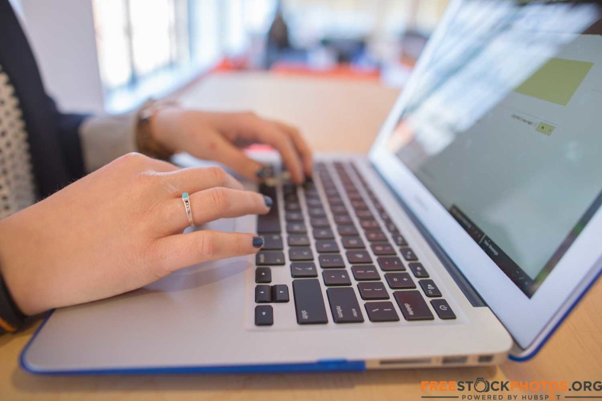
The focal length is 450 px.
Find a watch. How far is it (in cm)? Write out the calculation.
Location: (147, 132)
Edges: (151, 99), (151, 157)
Size in pixels = 157 − 99 = 58 px
Real size ≈ 5.9 cm
Depth = focal length × real size / size in pixels = 450 × 5.9 / 58 = 45.8 cm
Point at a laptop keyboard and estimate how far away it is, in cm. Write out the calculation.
Location: (334, 247)
Edges: (260, 191), (455, 317)
Size in pixels = √((455 − 260)² + (317 − 191)²) = 232 px
Real size ≈ 15.8 cm
Depth = focal length × real size / size in pixels = 450 × 15.8 / 232 = 30.6 cm
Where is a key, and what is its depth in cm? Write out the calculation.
Location: (308, 302)
Edges: (303, 279), (315, 323)
Size in pixels = √((315 − 303)² + (323 − 279)²) = 46 px
Real size ≈ 2.7 cm
Depth = focal length × real size / size in pixels = 450 × 2.7 / 46 = 26.4 cm
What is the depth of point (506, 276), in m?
0.269
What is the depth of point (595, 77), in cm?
27.8
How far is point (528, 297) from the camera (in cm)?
25.0
